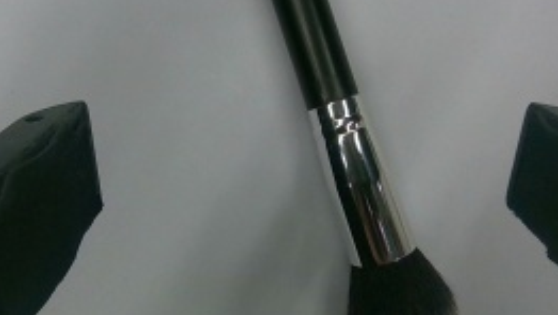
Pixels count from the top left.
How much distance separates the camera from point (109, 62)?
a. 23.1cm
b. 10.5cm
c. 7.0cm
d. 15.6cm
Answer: d.
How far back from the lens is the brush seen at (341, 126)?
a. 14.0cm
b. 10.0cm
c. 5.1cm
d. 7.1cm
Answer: a.
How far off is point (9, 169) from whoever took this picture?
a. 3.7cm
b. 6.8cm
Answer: b.
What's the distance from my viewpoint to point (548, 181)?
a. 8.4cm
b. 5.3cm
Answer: a.
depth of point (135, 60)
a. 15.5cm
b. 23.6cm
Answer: a.
